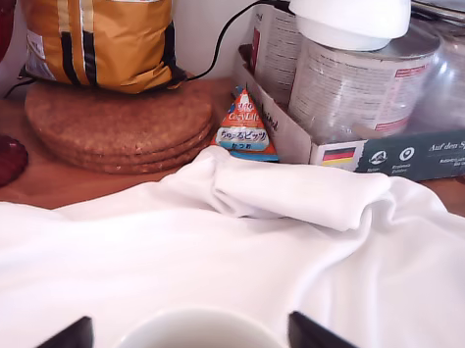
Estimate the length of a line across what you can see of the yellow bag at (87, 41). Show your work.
Real size: about 13.6 cm
Edge pixels: (27, 41), (174, 41)
Size in the image = 174 - 27 = 147 px
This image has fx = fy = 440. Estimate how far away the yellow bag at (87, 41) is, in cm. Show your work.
Distance from the camera = focal length * real size / size in the image = 440 * 13.6 / 147 = 40.7 cm
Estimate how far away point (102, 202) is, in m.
0.35
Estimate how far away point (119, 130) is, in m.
0.39
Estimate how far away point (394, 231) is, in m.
0.33
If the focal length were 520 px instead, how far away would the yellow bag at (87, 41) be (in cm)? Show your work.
Distance from the camera = focal length * real size / size in the image = 520 * 13.6 / 147 = 48.1 cm
